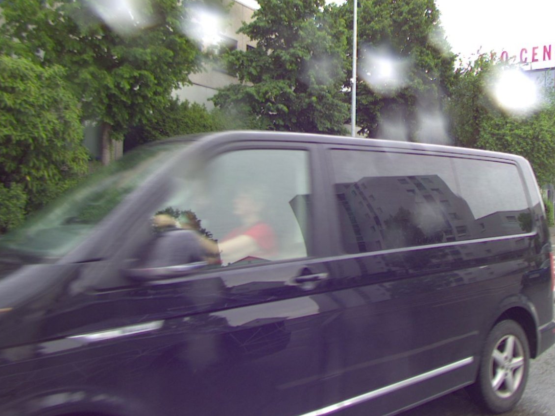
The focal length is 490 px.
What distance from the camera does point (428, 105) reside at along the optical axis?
27.5 meters

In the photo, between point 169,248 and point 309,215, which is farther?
point 169,248

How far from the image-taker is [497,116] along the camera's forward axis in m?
26.5

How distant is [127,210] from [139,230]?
114 millimetres

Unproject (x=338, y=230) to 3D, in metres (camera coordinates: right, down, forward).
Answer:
(0.34, 0.12, 2.64)

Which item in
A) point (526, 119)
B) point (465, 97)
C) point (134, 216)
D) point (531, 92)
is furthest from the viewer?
point (465, 97)

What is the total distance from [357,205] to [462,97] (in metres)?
28.3

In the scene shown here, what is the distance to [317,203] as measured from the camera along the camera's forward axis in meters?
2.62

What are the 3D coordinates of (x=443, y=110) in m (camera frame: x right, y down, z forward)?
(10.54, -5.99, 30.12)

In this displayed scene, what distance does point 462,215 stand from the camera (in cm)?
337

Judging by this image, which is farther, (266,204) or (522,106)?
(522,106)

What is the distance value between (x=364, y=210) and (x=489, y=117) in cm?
2687

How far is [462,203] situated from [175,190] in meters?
2.07

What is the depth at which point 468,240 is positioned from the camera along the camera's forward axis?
322 centimetres

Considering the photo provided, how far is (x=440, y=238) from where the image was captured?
3.04 metres

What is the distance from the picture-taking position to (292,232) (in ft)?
9.38

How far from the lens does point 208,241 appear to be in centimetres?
332

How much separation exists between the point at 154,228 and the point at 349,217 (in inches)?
41.4

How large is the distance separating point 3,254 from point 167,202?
2.57ft

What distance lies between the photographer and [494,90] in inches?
1059

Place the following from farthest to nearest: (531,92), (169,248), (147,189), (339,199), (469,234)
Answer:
(531,92) > (169,248) > (469,234) > (339,199) > (147,189)

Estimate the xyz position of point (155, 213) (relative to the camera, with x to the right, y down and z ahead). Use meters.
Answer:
(-0.51, 0.02, 2.10)
